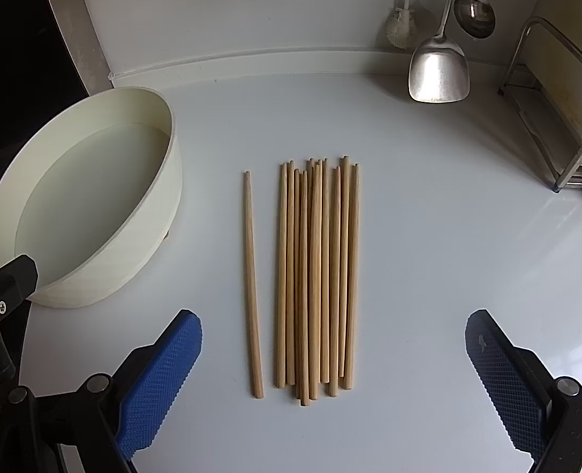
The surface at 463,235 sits 30.7 cm from the camera.
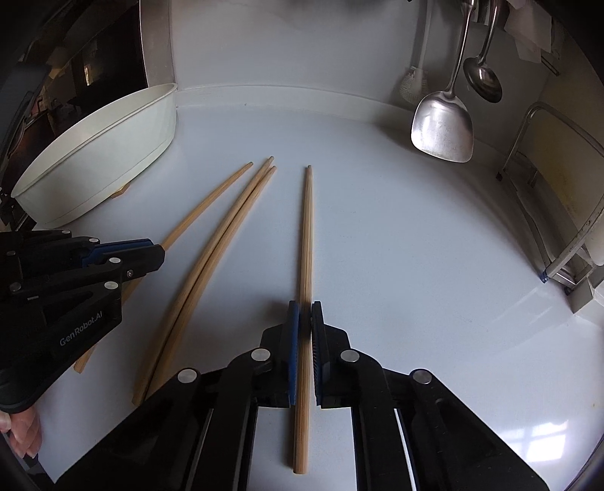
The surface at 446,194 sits 21.7 cm from the camera.
